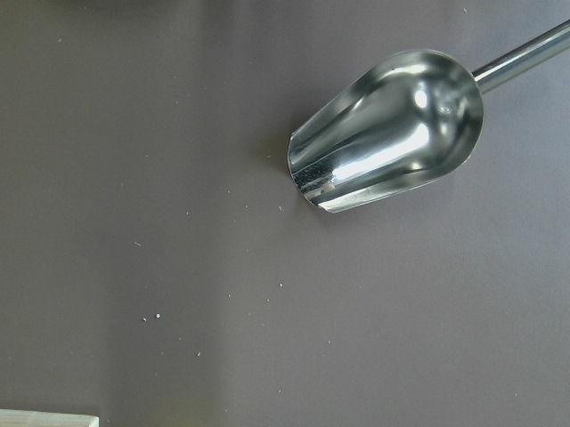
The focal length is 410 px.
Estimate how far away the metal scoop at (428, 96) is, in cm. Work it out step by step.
True size ≈ 9.2 cm
Edges: (402, 53), (466, 158)
Size in pixels = √((466 − 402)² + (158 − 53)²) = 123 px
Distance = focal length × true size / size in pixels = 410 × 9.2 / 123 = 30.7 cm
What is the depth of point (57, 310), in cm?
33.2
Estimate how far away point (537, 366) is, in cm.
34.8
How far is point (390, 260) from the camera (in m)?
0.343
